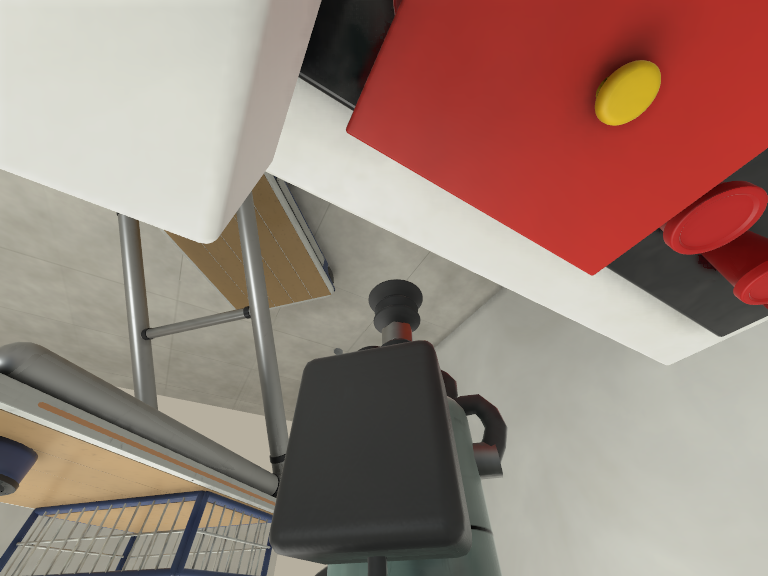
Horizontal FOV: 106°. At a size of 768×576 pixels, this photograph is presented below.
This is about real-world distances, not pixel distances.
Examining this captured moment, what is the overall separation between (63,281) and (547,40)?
214.4cm

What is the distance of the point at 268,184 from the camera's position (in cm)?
100.6

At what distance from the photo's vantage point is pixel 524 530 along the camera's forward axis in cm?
102.5

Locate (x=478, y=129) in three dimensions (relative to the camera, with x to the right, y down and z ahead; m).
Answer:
(0.052, -0.087, 0.163)

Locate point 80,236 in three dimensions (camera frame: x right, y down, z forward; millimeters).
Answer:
(-1335, -227, 1296)

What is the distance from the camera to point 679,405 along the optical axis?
0.792m

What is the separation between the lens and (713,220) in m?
0.213

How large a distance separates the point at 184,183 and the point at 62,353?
271.3cm

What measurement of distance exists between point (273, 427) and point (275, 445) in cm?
4.6

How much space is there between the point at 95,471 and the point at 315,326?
4.168 ft

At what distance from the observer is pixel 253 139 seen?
0.347 feet

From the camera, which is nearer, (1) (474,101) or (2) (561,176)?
(1) (474,101)

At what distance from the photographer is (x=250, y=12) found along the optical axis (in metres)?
0.068

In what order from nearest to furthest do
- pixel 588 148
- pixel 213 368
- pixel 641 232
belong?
pixel 588 148 < pixel 641 232 < pixel 213 368

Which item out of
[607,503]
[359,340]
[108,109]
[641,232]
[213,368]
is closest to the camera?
[108,109]

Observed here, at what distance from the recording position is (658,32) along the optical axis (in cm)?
13.6

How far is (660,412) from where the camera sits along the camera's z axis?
0.821m

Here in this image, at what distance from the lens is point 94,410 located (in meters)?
0.402

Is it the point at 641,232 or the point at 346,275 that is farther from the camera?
the point at 346,275

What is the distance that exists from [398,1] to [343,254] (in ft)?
4.167

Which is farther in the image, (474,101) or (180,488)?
(180,488)

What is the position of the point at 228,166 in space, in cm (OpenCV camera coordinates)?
(-4.9, -3.8, 9.3)

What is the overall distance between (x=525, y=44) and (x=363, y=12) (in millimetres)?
106
